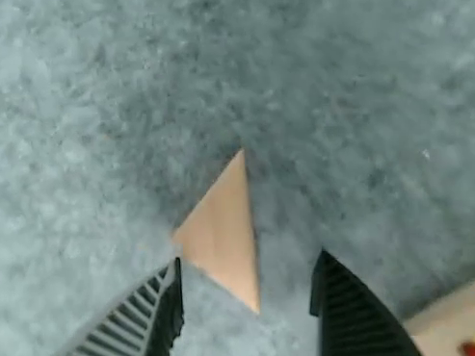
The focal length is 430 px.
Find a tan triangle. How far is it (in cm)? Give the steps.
Location: (221, 234)
Endpoints: (172, 240), (253, 230)
Apparent span = sqrt((253 - 172)^2 + (240 - 230)^2) = 82 px
Physical span ≈ 2.7 cm
Distance from the camera = focal length * physical span / apparent span = 430 * 2.7 / 82 = 14.2 cm
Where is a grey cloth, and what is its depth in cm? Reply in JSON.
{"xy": [66, 97], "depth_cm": 13.8}
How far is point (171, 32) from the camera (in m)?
0.130
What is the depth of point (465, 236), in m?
0.127
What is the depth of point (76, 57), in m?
0.136
